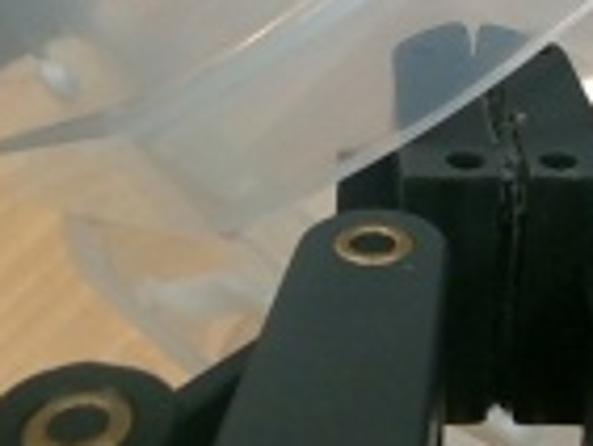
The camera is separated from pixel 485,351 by 4 in.
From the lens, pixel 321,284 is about 3 in away.
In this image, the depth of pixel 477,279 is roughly 4 in.
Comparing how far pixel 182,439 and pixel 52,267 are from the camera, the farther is pixel 52,267.
